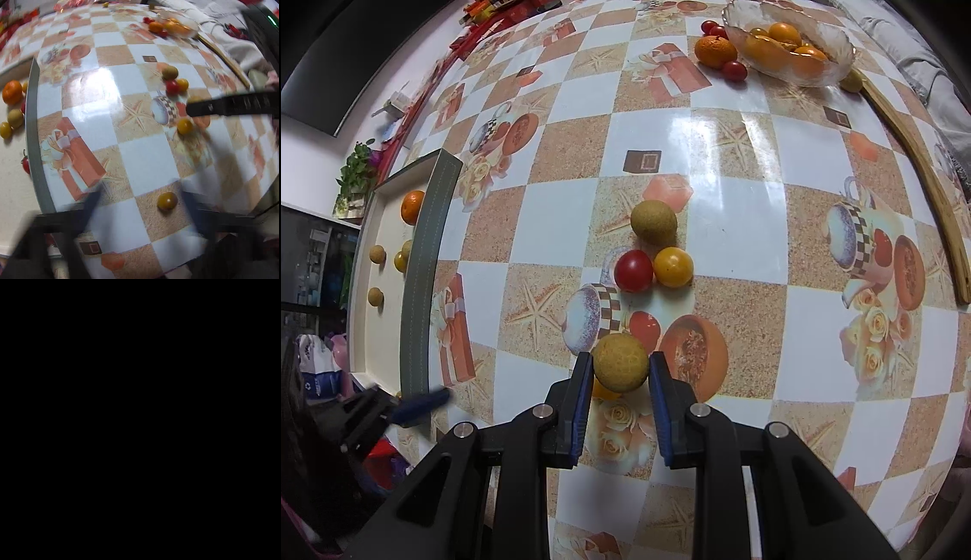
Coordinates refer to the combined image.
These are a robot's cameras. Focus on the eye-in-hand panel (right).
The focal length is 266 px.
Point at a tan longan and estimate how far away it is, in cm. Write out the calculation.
Position in the image: (620, 363)
Endpoints: (618, 331), (623, 393)
Apparent size = sqrt((623 - 618)**2 + (393 - 331)**2) = 62 px
Physical size ~ 2.8 cm
Distance from the camera = focal length * physical size / apparent size = 266 * 2.8 / 62 = 12.0 cm
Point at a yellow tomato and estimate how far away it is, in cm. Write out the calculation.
Position in the image: (674, 267)
Endpoints: (673, 246), (673, 288)
Apparent size = 288 - 246 = 42 px
Physical size ~ 2.2 cm
Distance from the camera = focal length * physical size / apparent size = 266 * 2.2 / 42 = 13.9 cm
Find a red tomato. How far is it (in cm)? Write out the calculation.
Position in the image: (634, 271)
Endpoints: (633, 249), (633, 292)
Apparent size = 292 - 249 = 43 px
Physical size ~ 2.3 cm
Distance from the camera = focal length * physical size / apparent size = 266 * 2.3 / 43 = 14.2 cm
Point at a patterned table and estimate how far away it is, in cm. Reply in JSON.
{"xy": [734, 224], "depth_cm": 14.4}
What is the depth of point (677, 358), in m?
0.145
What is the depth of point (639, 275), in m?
0.140
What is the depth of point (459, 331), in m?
0.199
